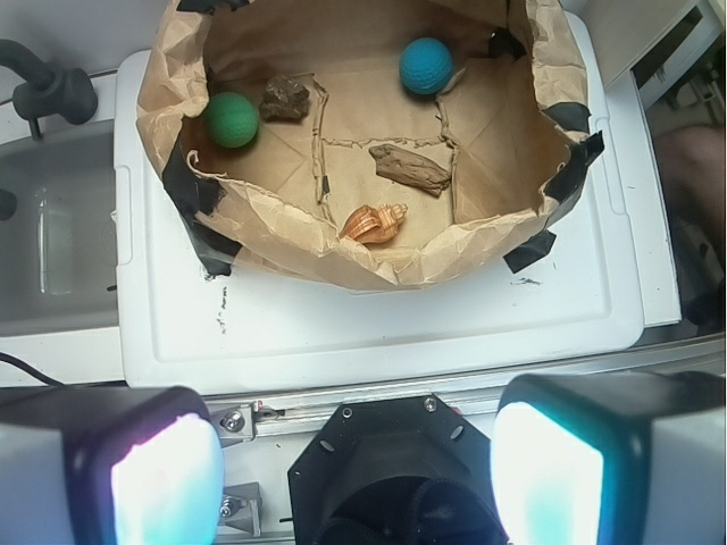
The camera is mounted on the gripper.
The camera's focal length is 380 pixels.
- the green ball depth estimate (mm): 275
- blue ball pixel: (426,66)
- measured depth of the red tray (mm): Not found
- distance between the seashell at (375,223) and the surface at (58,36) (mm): 301
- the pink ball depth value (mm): Can't see any pink ball
